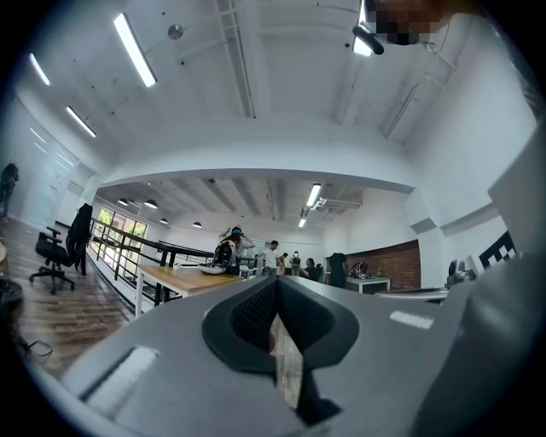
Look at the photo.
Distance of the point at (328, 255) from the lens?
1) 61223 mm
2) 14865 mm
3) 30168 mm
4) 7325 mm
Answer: 4
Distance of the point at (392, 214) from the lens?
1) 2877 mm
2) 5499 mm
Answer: 1
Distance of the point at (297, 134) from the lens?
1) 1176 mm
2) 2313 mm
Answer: 2
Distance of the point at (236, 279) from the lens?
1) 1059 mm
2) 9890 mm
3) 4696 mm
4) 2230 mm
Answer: 4
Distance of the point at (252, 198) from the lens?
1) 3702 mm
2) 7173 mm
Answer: 2
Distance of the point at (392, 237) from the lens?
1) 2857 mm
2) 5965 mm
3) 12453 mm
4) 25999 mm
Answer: 1
